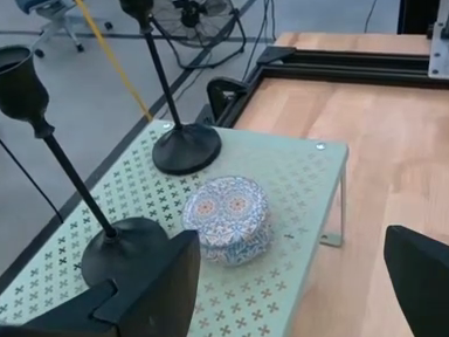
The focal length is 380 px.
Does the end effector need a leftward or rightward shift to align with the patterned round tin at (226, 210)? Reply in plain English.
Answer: To bring the tool in line with the patterned round tin at (226, 210), nudge it left.
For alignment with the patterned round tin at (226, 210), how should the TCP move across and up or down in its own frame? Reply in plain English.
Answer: To center the patterned round tin at (226, 210) on the tool axis, the gripper moves 31 millimetres to the left and 60 millimetres down.
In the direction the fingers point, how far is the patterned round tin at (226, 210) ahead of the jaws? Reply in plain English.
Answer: The fingertips would draw level with the patterned round tin at (226, 210) after a forward move of 149 millimetres.
